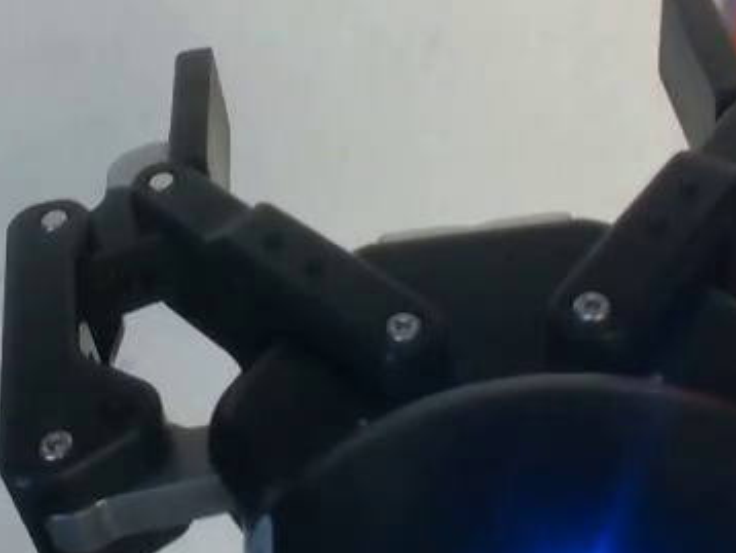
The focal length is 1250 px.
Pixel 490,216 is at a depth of 59cm.
